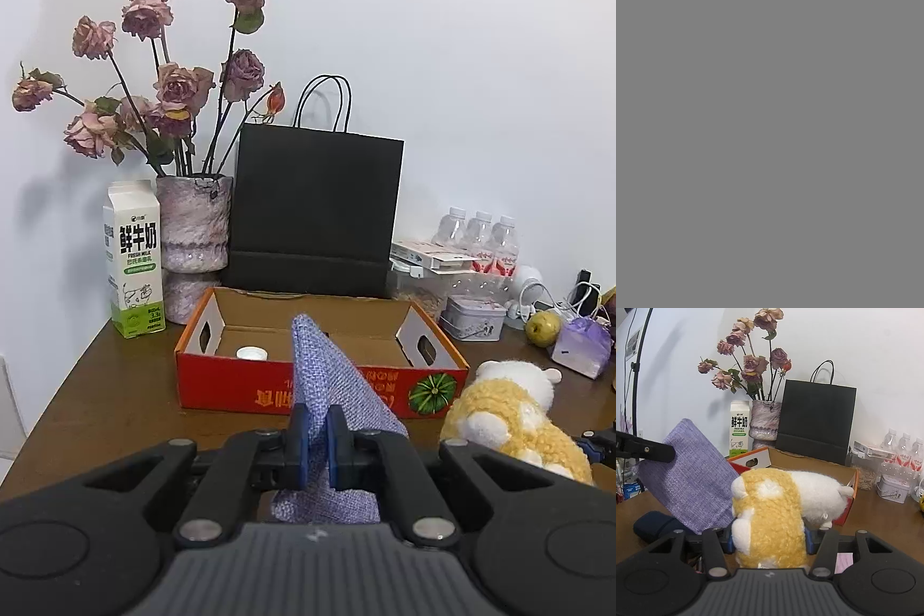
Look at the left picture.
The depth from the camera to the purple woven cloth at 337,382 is 17 cm.
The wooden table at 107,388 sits 44 cm from the camera.
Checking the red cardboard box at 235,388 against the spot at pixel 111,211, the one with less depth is the red cardboard box at 235,388.
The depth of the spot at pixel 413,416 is 44 cm.
